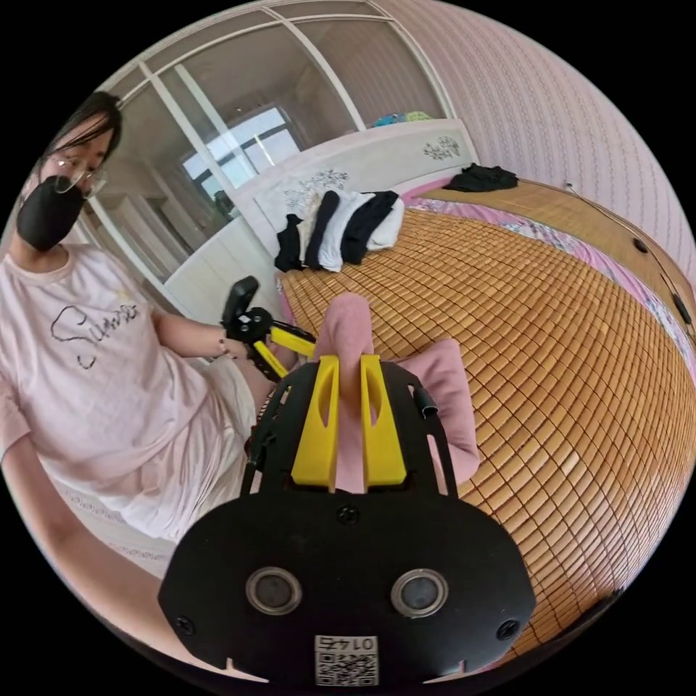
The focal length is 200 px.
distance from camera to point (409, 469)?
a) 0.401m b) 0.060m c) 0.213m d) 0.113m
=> b
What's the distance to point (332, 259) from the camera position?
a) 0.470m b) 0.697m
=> b
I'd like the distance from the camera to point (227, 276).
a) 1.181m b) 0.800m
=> a
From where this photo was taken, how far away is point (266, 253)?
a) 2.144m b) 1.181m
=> b
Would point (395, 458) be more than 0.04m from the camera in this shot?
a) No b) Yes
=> b
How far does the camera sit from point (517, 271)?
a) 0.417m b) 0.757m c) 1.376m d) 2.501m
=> a
